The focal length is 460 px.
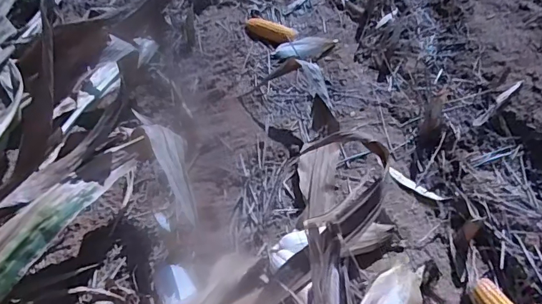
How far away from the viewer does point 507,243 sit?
2.748 ft

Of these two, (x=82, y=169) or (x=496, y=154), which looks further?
(x=496, y=154)

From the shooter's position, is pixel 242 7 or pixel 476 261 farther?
pixel 242 7

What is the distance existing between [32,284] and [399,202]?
0.681 meters

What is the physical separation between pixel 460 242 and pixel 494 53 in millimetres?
598

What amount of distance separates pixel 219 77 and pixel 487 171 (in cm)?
65.7

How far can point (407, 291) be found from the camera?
74.6 cm

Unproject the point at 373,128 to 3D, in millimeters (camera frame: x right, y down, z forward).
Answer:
(242, -57, 1090)

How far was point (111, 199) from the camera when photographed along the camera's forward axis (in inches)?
33.92

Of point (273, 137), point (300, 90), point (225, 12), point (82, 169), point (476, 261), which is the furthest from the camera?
point (225, 12)

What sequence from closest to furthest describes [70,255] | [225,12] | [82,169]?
[82,169] < [70,255] < [225,12]

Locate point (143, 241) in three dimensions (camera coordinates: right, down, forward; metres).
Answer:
(-0.231, 0.163, 0.842)

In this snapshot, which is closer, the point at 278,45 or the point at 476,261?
the point at 476,261

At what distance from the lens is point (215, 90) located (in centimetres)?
109.4

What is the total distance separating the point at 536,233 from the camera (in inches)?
33.03

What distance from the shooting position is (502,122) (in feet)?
3.510

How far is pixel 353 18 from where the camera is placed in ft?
4.590

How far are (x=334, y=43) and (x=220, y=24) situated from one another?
326 mm

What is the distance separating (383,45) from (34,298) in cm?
103.2

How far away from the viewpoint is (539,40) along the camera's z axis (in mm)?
1270

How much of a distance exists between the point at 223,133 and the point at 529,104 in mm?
700

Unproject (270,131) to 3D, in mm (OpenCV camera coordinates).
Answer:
(-1, -45, 1037)

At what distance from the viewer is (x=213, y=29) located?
1275mm
